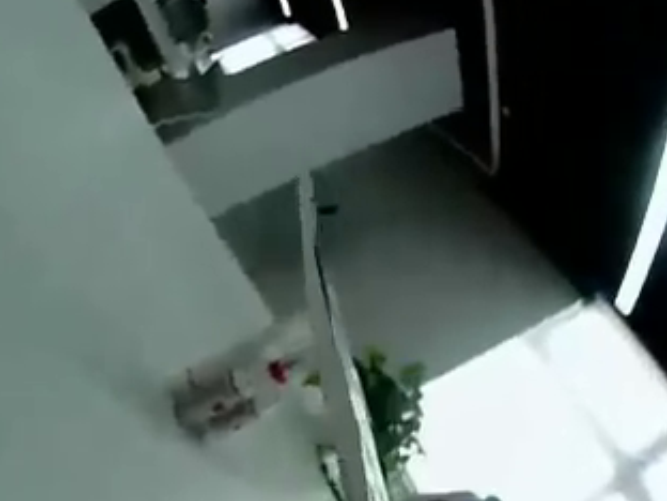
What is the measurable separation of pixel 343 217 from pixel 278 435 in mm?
2919

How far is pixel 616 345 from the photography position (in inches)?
101.36

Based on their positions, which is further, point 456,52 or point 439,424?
point 456,52

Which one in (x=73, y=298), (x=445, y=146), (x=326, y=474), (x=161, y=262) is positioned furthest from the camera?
(x=445, y=146)

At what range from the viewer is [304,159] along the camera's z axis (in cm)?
326.3

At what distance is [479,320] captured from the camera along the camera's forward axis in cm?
292.5

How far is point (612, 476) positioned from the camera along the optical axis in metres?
2.052

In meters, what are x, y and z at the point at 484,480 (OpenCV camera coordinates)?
(0.857, 1.305, 2.255)

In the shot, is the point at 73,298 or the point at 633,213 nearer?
the point at 73,298

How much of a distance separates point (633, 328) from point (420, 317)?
154.1 centimetres

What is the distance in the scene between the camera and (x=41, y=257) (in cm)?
35.5

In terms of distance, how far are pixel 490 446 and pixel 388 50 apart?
2659 mm

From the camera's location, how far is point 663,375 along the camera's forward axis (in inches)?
92.05

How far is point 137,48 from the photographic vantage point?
2169 millimetres

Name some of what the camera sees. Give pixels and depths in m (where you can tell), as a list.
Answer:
- small red-and-white fitting (234, 395): 0.474 m
- thin card (334, 380)

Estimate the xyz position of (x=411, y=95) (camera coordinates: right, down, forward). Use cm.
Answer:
(55.5, -116.5, 321.1)

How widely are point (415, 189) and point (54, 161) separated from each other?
3529 millimetres

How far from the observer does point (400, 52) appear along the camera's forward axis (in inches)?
116.95
